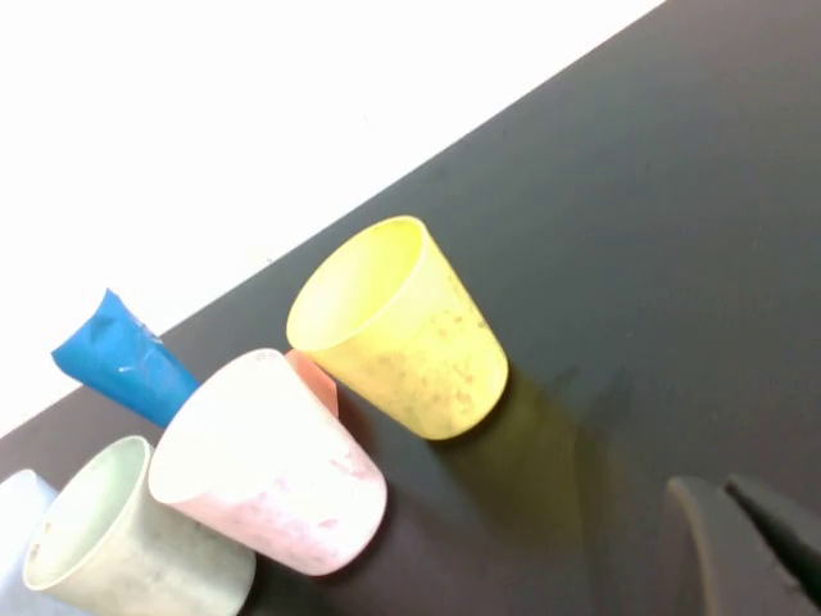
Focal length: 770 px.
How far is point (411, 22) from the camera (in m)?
0.508
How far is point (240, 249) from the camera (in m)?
0.615
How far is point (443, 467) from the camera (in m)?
0.339
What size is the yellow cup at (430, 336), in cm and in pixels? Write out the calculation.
Actual size ≈ 10.2 cm
Endpoints: (325, 260), (503, 389)
Apparent size = √((503 - 325)² + (389 - 260)²) = 220 px
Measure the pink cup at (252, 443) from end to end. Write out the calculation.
Actual size ≈ 10.2 cm
Endpoints: (182, 408), (383, 510)
Apparent size = √((383 - 182)² + (510 - 408)²) = 225 px
